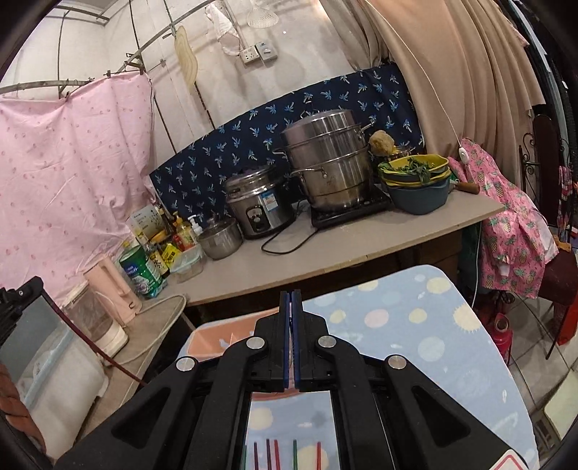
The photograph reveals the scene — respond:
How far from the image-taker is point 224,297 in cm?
63.0

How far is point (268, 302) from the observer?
658 millimetres

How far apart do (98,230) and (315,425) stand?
101.7cm

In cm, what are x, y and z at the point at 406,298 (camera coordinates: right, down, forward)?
(23.3, 11.2, 39.7)

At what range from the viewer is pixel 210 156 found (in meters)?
1.022

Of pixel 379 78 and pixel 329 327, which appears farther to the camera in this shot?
pixel 379 78

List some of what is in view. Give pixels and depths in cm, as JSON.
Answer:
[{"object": "rice cooker", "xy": [258, 208], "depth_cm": 83.1}, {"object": "counter", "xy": [325, 253], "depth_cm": 62.3}, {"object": "pink holder", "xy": [217, 340], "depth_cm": 33.8}]

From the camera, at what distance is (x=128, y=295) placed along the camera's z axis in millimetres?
638

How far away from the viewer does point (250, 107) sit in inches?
39.17

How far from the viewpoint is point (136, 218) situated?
0.965 meters

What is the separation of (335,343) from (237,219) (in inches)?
34.17

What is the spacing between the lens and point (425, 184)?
521 mm

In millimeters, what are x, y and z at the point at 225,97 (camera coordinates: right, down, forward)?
(-343, -769, 971)

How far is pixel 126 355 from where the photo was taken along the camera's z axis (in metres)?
0.445

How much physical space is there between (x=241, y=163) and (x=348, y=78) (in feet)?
2.181

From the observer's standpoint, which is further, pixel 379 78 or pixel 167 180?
pixel 167 180

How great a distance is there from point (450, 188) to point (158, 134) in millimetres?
1521

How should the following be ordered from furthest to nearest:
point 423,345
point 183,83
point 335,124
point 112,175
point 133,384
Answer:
1. point 183,83
2. point 112,175
3. point 335,124
4. point 133,384
5. point 423,345
